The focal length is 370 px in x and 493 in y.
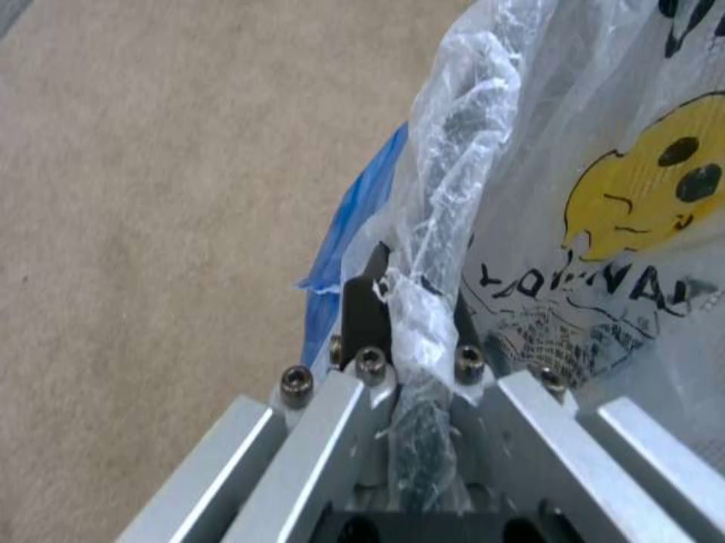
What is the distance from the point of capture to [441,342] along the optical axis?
98 mm

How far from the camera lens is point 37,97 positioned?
534mm

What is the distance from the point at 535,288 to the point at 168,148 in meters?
0.509

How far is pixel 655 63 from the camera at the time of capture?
0.150 m

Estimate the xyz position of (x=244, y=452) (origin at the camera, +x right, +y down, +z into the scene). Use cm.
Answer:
(-2.4, 2.7, 7.6)

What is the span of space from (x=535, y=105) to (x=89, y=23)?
0.725m

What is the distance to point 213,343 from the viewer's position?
44.1 centimetres

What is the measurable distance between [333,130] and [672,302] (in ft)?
1.518

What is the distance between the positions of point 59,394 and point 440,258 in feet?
1.557

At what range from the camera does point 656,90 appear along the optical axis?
0.507ft

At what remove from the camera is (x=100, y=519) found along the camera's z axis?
364 mm

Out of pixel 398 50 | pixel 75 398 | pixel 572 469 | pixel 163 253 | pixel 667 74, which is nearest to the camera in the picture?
pixel 572 469

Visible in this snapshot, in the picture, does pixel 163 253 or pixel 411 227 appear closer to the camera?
pixel 411 227

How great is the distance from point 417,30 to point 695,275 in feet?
1.946

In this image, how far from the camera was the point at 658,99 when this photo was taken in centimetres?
15.6

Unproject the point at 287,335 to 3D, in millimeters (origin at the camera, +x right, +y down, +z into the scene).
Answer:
(-93, 57, 455)

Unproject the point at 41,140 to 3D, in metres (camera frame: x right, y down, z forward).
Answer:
(-0.452, -0.142, 0.509)

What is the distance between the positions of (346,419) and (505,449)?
3.8 centimetres

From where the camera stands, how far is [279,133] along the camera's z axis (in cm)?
55.5

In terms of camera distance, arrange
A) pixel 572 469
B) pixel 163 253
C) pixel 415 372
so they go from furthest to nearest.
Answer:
pixel 163 253 > pixel 415 372 > pixel 572 469

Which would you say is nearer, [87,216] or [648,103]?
[648,103]

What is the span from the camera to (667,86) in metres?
0.152

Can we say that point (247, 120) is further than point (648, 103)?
Yes
